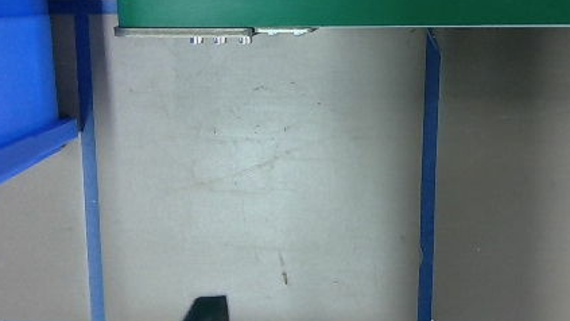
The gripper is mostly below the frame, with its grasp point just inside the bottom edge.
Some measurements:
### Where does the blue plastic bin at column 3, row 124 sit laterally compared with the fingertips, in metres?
0.233 metres to the left

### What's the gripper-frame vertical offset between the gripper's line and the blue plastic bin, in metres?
0.010 metres up

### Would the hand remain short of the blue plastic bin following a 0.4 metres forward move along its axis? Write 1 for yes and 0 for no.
0

